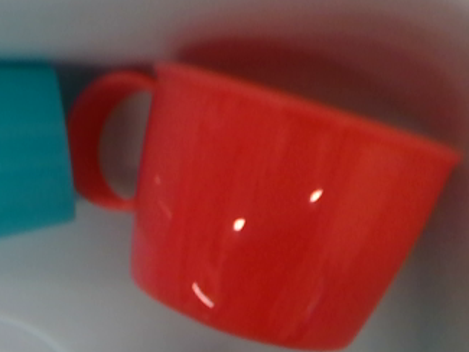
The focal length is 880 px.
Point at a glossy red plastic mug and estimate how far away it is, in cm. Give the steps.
Pixel: (282, 207)
Endpoints: (205, 321), (278, 92)
Apparent size = √((278 - 205)² + (321 - 92)²) = 240 px
True size ≈ 4.3 cm
Distance from the camera = focal length × true size / apparent size = 880 × 4.3 / 240 = 15.8 cm
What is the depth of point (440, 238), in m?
0.174
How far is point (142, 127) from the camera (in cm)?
19.0
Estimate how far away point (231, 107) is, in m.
0.144
